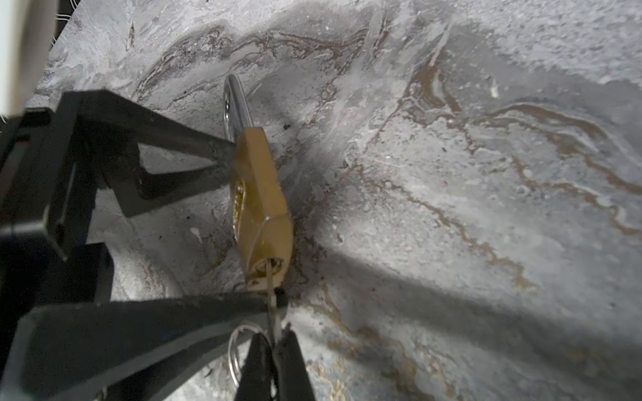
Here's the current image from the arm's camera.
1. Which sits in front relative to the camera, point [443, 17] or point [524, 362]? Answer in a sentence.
The nearer one is point [524, 362].
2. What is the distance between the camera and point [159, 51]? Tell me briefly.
About 11.0 inches from the camera.
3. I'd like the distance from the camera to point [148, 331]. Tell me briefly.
Approximately 3.3 inches.
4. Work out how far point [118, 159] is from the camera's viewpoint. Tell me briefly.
5.3 inches, roughly.
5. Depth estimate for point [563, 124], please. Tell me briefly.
4.9 inches or so.
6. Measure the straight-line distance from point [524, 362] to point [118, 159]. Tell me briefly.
About 6.6 inches.
